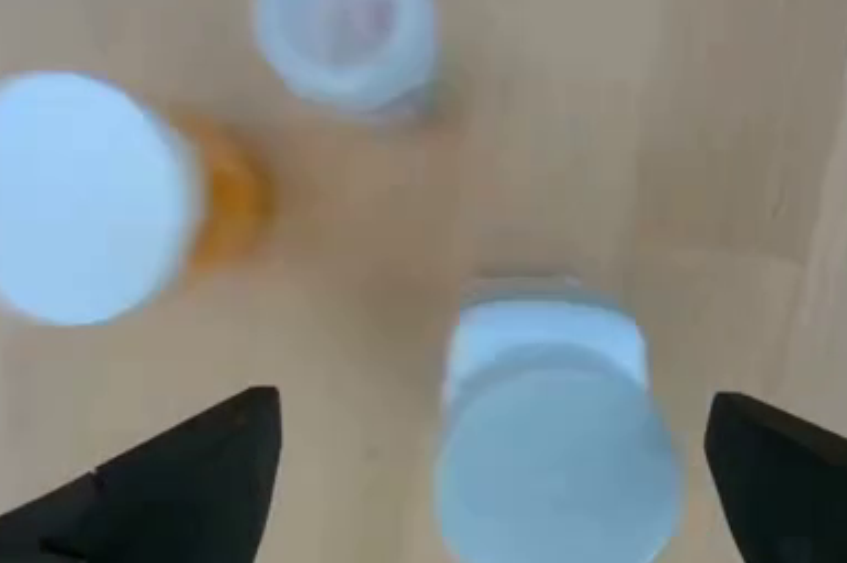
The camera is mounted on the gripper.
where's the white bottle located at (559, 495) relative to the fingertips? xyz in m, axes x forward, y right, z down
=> (0.000, 0.010, 0.010)
